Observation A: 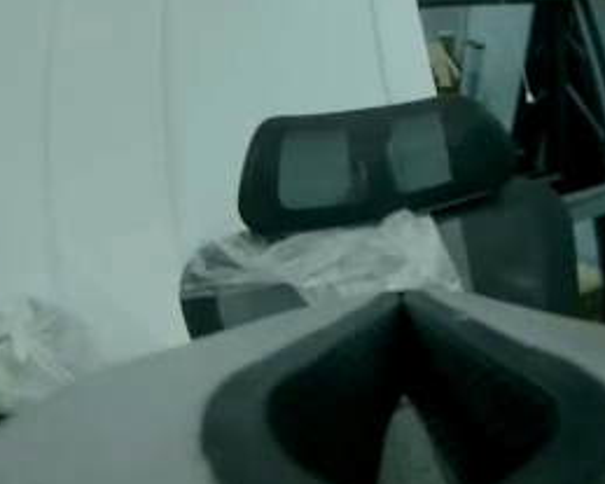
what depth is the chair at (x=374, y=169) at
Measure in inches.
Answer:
About 19.4 inches.
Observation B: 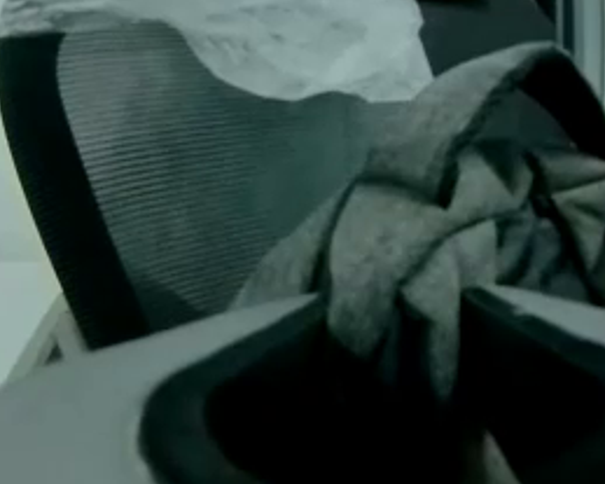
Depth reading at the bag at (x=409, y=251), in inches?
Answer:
Somewhere near 4.2 inches.
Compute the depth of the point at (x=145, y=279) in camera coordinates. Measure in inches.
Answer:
The point at (x=145, y=279) sits about 10.3 inches away.
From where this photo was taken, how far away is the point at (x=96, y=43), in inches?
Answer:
Roughly 8.0 inches.
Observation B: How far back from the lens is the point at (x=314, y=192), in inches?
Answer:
The depth is 10.8 inches.
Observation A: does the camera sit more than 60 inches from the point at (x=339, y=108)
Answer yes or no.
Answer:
No
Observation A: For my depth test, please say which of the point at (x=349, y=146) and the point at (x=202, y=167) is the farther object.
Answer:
The point at (x=202, y=167) is further away.
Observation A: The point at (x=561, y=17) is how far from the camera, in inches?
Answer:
About 38.0 inches from the camera.
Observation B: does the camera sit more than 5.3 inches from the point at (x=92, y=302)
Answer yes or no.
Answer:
Yes
